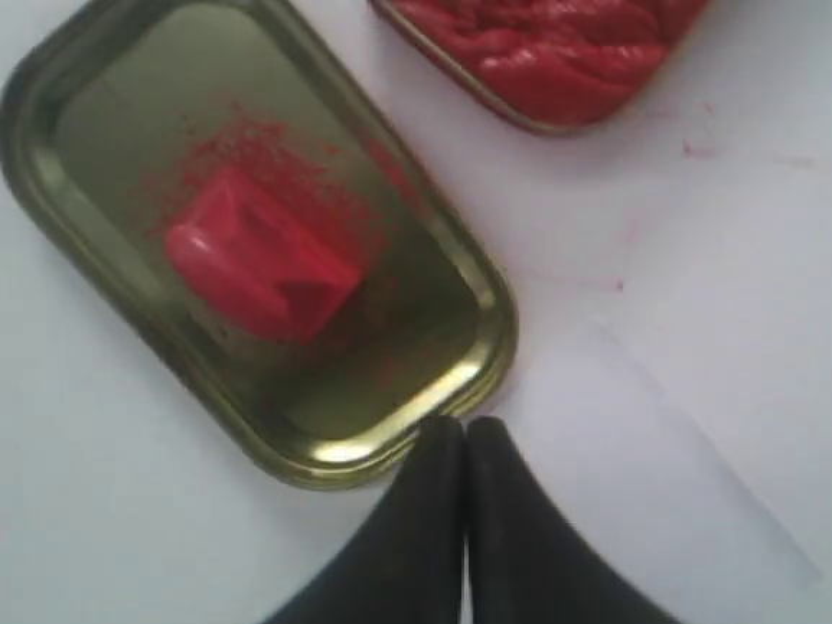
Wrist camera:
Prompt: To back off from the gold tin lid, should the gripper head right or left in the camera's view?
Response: right

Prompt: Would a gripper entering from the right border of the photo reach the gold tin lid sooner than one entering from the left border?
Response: no

